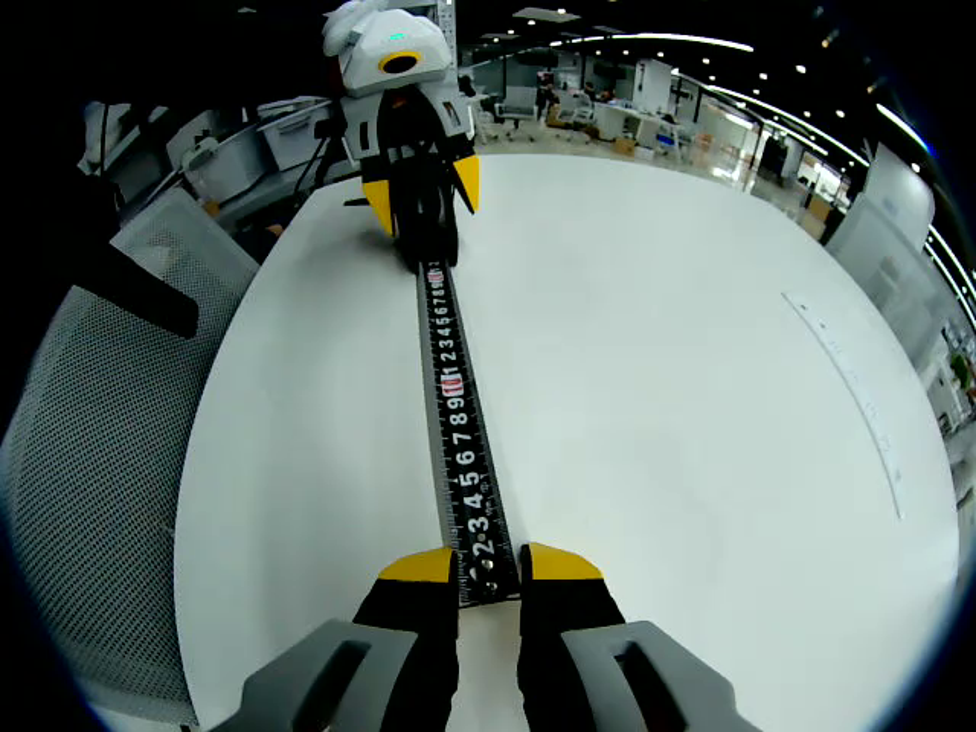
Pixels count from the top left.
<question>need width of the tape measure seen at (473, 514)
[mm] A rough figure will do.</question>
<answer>About 26 millimetres.</answer>
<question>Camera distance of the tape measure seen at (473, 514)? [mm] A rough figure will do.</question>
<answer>About 124 millimetres.</answer>
